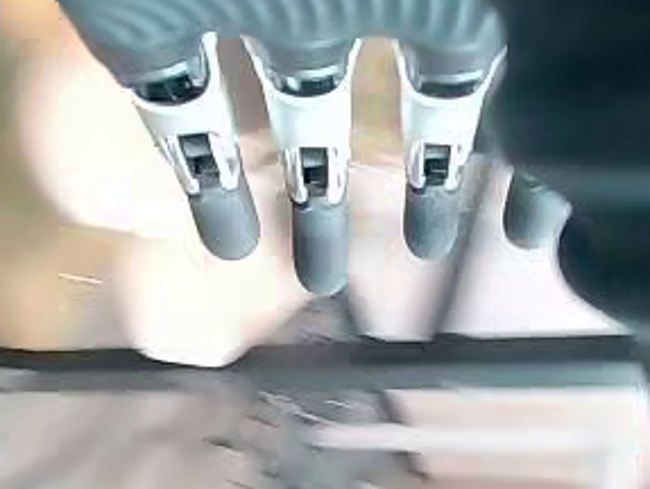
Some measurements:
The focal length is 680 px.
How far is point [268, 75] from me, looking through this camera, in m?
0.119 metres
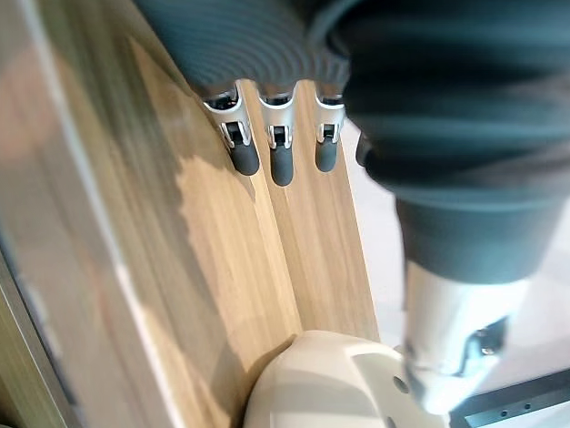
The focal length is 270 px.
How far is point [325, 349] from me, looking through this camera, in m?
0.127 metres
